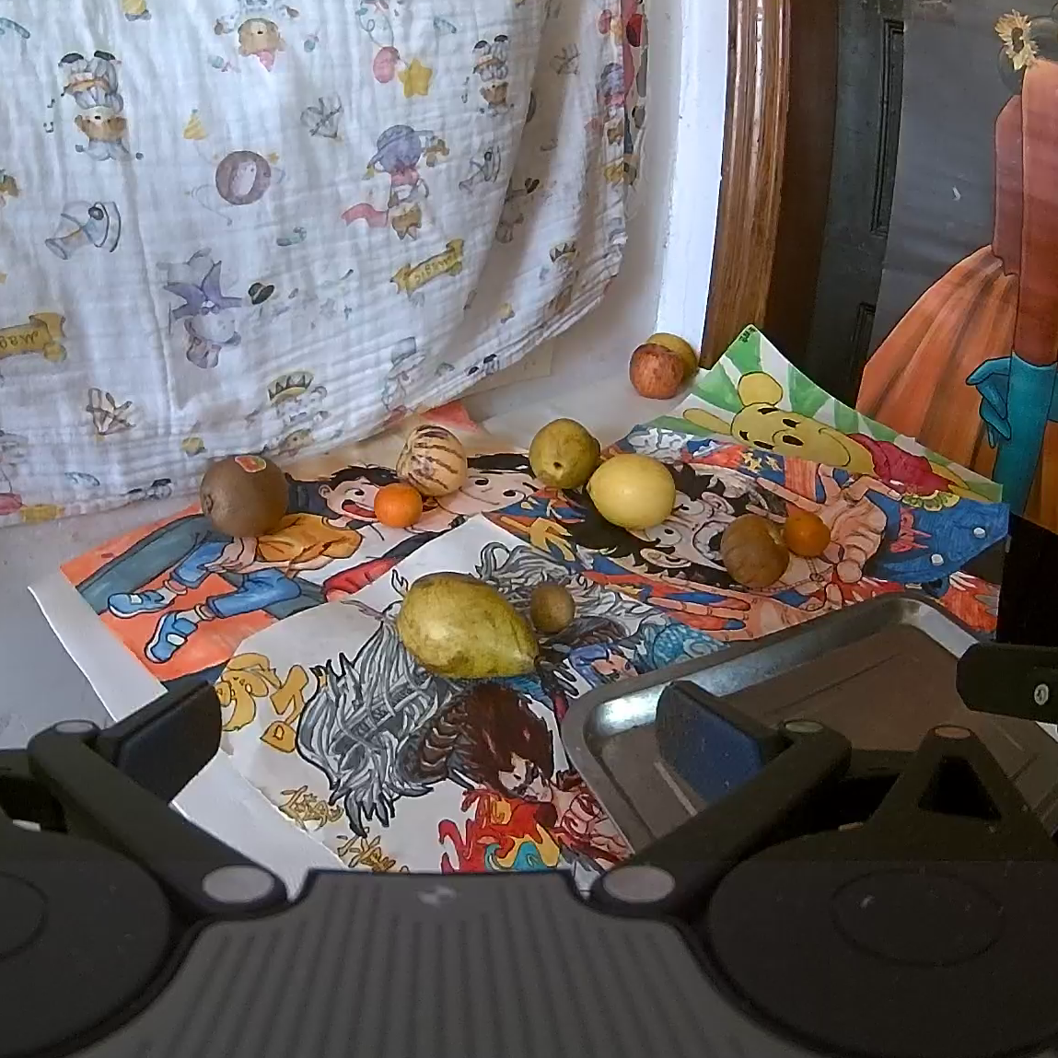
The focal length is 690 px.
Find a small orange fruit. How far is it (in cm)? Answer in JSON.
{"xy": [399, 502], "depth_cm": 47.5}
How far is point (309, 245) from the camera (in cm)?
42.2
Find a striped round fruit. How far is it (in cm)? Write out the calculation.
Pixel: (435, 465)
Endpoints: (404, 446), (465, 476)
Size in pixels = √((465 − 404)² + (476 − 446)²) = 68 px
Actual size ≈ 5.1 cm
Depth = focal length × actual size ÷ size in pixels = 690 × 5.1 ÷ 68 = 51.7 cm
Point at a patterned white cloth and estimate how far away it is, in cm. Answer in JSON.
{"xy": [92, 191], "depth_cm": 31.6}
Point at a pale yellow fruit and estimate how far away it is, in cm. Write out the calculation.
Pixel: (629, 490)
Endpoints: (587, 491), (675, 491)
Size in pixels = 675 − 587 = 88 px
Actual size ≈ 6.4 cm
Depth = focal length × actual size ÷ size in pixels = 690 × 6.4 ÷ 88 = 50.2 cm
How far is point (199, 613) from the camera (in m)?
0.381
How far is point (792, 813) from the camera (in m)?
0.071
